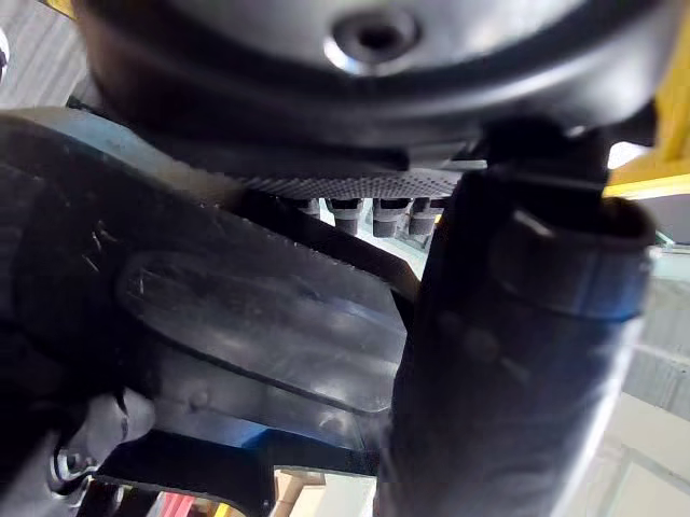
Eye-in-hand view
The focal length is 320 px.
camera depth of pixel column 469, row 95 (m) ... 0.046
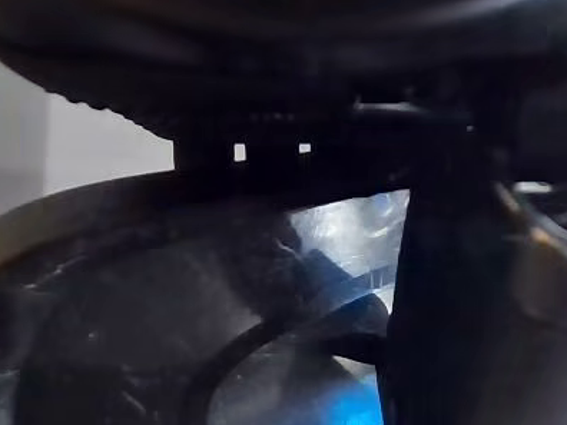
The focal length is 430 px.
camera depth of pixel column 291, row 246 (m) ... 0.095
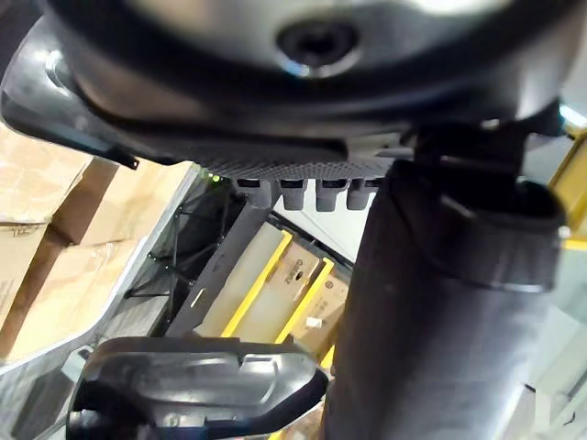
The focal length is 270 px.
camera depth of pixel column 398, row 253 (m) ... 0.052
